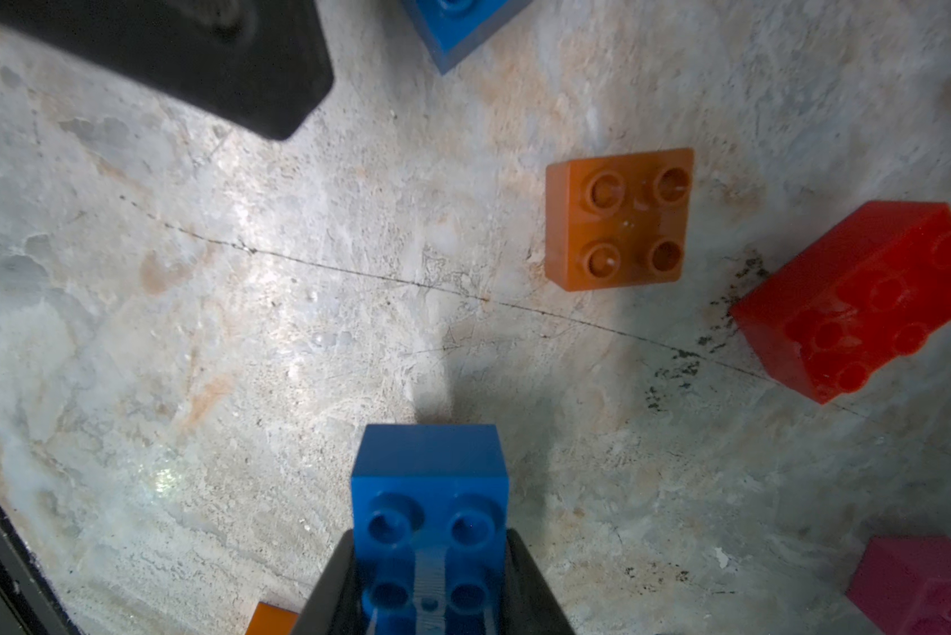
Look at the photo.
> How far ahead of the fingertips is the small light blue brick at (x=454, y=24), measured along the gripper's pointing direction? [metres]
Along the tool axis, the small light blue brick at (x=454, y=24) sits beyond the tool tip by 0.04m.
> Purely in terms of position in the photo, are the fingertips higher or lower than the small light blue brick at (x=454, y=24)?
The fingertips are lower in the photo.
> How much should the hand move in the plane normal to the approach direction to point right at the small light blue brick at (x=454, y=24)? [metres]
The in-plane displacement from the gripper axis to the small light blue brick at (x=454, y=24) amounts to 0.01m right and 0.11m up.
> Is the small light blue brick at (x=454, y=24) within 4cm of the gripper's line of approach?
Nope.
